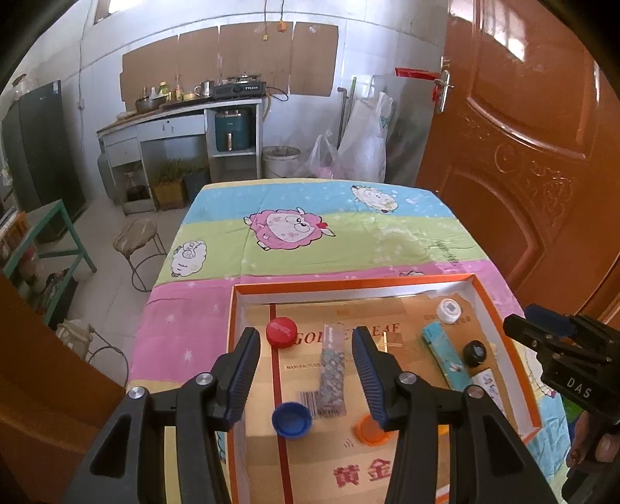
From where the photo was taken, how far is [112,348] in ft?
2.536

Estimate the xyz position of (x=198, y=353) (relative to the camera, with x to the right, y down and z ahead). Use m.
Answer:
(-0.105, 0.079, 0.202)

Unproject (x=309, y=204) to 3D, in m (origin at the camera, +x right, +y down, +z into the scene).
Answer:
(0.001, -0.117, 0.405)

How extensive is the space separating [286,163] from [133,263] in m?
1.181

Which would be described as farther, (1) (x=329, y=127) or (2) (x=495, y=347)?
(1) (x=329, y=127)

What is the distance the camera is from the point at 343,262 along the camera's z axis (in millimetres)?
307

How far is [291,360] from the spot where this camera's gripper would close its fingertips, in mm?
90

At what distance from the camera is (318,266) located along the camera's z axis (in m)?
0.299

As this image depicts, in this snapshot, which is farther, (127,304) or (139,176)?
(139,176)

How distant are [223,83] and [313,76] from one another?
2.379ft

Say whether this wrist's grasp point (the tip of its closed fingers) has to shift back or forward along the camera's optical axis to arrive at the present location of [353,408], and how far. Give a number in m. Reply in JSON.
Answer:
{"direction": "forward", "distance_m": 0.045}

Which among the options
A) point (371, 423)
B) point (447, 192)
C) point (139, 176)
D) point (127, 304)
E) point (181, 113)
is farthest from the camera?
point (139, 176)

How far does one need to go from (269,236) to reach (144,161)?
5.143 feet

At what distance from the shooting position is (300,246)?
0.325m

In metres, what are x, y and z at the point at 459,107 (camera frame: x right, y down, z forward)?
(0.531, -0.572, 0.556)

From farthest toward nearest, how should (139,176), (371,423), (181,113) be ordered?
(139,176) → (181,113) → (371,423)

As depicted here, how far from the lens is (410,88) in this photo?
1.093 meters

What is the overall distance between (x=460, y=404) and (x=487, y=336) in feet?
0.774

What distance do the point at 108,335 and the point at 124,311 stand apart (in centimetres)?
15.6

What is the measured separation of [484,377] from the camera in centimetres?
17.9

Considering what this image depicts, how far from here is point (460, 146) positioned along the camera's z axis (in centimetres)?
61.9

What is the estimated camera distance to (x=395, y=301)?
262 mm

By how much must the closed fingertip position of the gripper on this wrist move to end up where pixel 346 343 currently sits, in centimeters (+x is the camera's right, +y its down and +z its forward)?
(3.7, 3.6, 9.2)

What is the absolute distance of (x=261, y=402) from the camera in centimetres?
17.6

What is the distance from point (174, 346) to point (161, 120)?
1.506 m

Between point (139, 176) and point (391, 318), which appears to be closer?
point (391, 318)

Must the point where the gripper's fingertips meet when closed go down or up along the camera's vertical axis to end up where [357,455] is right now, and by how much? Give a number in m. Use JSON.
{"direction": "down", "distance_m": 0.114}
